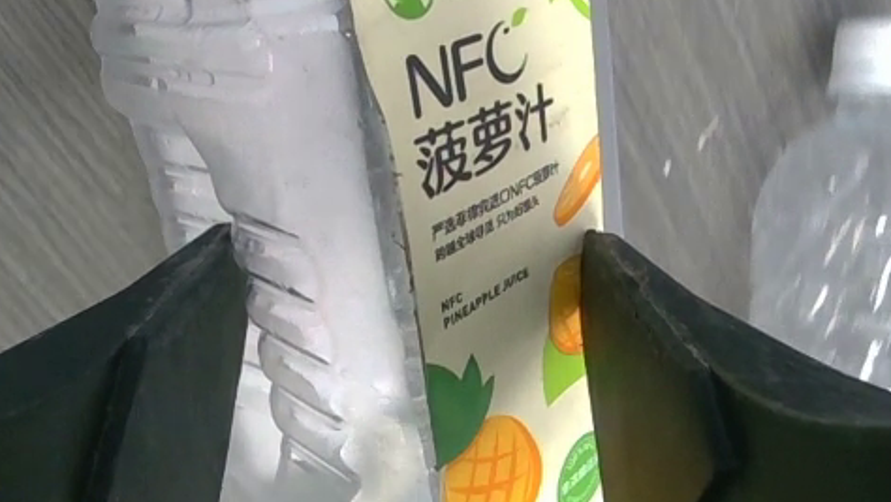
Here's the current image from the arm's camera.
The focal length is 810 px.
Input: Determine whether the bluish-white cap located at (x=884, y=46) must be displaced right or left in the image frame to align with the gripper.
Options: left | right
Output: left
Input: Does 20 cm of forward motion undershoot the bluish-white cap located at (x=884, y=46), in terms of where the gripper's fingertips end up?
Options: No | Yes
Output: No
